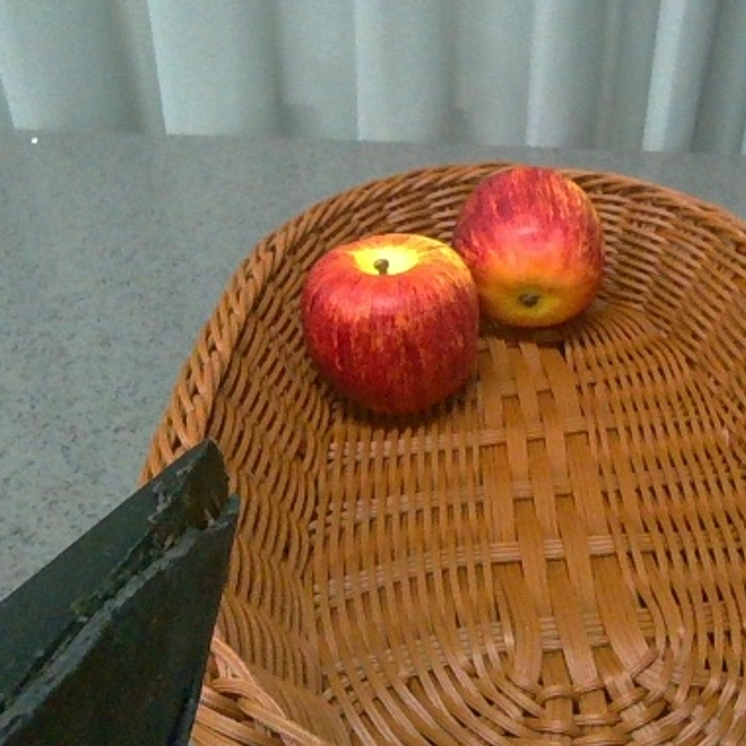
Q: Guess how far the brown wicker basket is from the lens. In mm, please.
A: About 267 mm.
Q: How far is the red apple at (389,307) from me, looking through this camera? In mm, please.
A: About 287 mm.
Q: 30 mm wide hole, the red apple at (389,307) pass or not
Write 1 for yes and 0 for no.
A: 0
